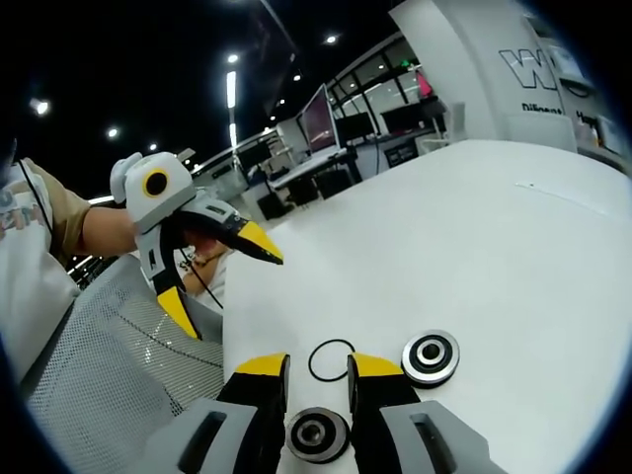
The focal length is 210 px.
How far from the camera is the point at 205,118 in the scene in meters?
2.819

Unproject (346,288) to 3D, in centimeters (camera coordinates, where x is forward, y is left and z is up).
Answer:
(24.1, -3.2, -4.4)

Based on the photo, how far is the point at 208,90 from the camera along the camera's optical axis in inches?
81.99

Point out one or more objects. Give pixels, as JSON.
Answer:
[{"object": "thin black rubber ring", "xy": [333, 358]}]

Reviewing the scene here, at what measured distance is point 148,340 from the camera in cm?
17.1

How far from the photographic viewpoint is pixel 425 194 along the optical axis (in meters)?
0.382

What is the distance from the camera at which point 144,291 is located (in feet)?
0.685

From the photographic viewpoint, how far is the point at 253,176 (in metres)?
3.435

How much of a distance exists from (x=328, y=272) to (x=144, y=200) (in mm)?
241

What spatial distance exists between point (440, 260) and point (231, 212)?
23.3 centimetres

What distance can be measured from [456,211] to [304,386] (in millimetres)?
322

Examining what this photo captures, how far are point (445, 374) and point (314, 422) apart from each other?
0.089 metres

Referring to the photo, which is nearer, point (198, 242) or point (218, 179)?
point (198, 242)

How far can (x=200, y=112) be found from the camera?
8.275ft

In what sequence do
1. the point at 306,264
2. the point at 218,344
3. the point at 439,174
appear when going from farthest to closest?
the point at 439,174 → the point at 306,264 → the point at 218,344

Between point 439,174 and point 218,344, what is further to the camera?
point 439,174

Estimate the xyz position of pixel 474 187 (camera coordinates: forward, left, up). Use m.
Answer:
(0.324, -0.317, 0.130)

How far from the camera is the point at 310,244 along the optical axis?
385 mm
